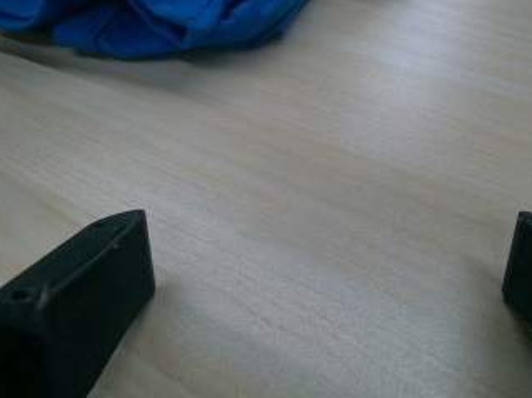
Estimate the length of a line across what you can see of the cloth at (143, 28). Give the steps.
Physical span ≈ 11.8 cm
Opposite edges: (2, 28), (287, 28)
Span in pixels = 287 - 2 = 285 px
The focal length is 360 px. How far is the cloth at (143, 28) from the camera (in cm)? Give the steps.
Depth = focal length · physical span / span in pixels = 360 · 11.8 / 285 = 14.9 cm
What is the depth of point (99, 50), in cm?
14.8
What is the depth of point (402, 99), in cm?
14.0
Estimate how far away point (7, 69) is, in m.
0.15
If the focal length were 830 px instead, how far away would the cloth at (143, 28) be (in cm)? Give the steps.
Depth = focal length · physical span / span in pixels = 830 · 11.8 / 285 = 34.4 cm
